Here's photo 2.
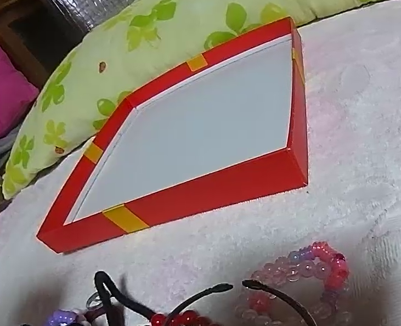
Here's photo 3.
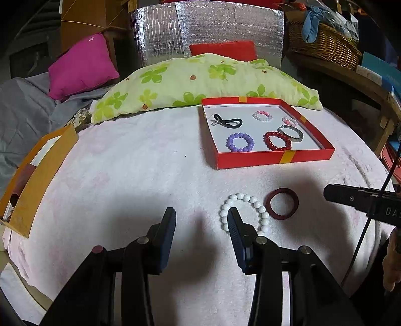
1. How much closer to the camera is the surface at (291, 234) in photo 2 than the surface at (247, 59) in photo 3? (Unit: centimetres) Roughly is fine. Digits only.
57
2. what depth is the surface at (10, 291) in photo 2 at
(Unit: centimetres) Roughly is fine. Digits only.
35
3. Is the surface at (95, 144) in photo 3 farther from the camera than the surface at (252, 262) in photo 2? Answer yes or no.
Yes.
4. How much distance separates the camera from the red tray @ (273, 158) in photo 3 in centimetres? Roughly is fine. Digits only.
24
